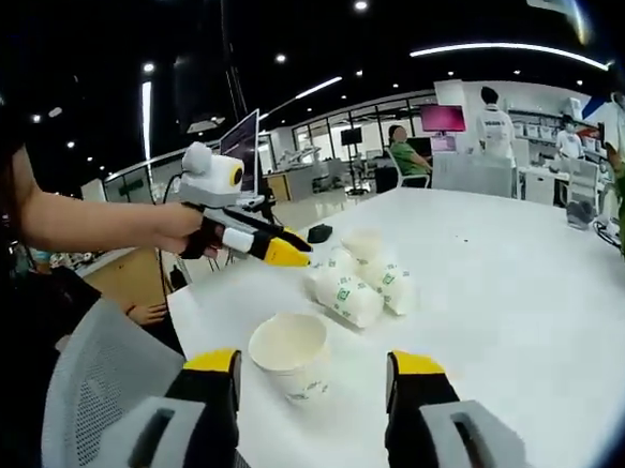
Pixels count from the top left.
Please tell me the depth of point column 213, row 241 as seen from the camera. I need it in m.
I'd say 0.27m.
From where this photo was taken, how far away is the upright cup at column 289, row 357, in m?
Looks like 0.17m.
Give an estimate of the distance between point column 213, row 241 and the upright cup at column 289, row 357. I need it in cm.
Approximately 17cm.
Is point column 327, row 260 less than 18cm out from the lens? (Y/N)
N
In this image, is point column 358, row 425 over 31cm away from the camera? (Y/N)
N
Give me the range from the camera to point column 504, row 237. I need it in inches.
Approximately 17in.
